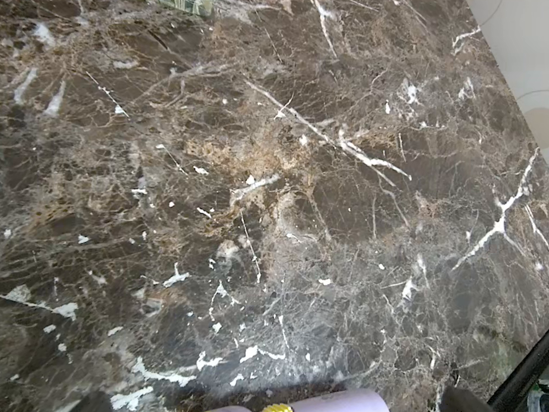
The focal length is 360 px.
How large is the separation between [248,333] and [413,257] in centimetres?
16.3

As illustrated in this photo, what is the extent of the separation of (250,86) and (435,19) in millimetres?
302

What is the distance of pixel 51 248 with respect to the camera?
0.188 m

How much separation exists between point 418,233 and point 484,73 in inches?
10.71

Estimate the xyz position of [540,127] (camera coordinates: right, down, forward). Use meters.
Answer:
(0.393, -0.108, 0.538)

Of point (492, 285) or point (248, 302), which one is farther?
point (492, 285)

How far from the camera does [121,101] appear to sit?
228mm

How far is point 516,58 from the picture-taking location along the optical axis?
1.769 ft

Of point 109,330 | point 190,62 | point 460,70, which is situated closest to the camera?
point 109,330

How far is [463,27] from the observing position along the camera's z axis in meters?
0.474

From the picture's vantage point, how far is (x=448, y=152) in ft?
1.242

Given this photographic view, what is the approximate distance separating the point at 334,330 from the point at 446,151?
0.747 feet

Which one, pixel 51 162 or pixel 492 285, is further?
pixel 492 285

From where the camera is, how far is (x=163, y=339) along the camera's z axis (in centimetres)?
20.1

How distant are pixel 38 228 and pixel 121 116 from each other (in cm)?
7.8

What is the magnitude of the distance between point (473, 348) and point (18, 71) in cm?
38.3

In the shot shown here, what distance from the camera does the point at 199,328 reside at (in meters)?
0.211

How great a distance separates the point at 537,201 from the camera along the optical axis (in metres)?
0.438

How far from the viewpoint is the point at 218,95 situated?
0.865ft

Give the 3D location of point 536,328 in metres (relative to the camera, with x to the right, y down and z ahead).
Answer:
(0.264, 0.115, 0.367)

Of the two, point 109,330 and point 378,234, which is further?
point 378,234

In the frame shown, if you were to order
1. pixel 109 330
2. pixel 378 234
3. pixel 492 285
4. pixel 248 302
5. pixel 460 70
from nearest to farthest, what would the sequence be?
pixel 109 330, pixel 248 302, pixel 378 234, pixel 492 285, pixel 460 70

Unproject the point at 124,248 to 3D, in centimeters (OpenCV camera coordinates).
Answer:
(-8.4, 2.3, 20.5)
